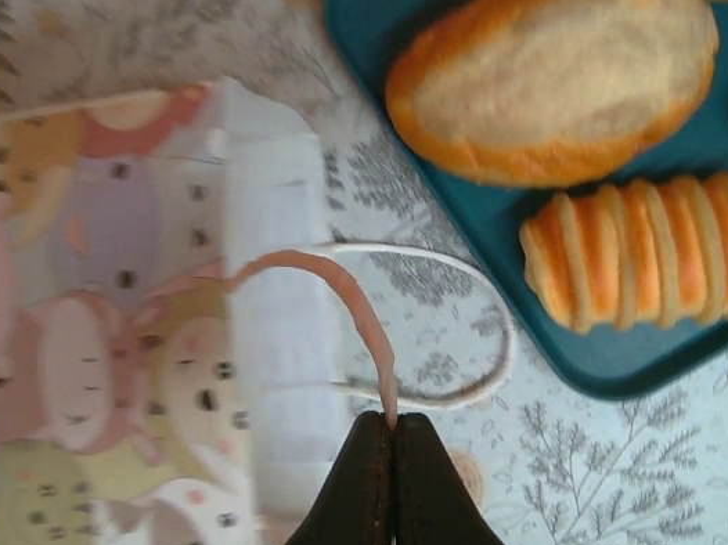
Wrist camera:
In camera coordinates, the surface at (175, 191) has a depth of 197 millimetres.
In camera coordinates, the surface at (231, 195) has a depth of 197 millimetres.
In camera coordinates, the surface at (456, 252) has a depth of 284 millimetres.
